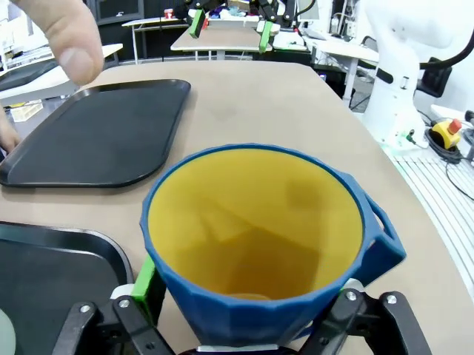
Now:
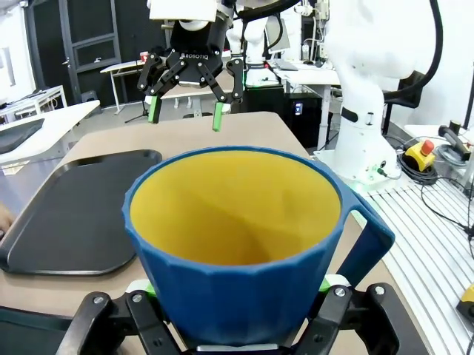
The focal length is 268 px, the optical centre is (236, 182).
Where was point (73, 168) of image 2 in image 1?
[94, 94]
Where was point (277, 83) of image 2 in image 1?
[305, 48]
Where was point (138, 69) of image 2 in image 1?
[162, 25]
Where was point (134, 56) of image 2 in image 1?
[158, 13]
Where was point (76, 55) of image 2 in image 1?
[98, 8]
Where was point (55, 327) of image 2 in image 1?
[53, 244]
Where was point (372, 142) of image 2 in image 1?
[404, 107]
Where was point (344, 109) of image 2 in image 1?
[379, 70]
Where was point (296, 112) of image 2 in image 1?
hidden
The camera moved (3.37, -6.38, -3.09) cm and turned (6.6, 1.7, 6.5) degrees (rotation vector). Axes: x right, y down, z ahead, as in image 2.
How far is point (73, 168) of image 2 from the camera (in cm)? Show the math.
In image 1: (94, 94)
Lens distortion: too large to triangulate
Estimated depth: about 54.0 cm
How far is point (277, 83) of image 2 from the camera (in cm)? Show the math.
In image 1: (305, 48)
Lens distortion: too large to triangulate
Estimated depth: about 166.7 cm
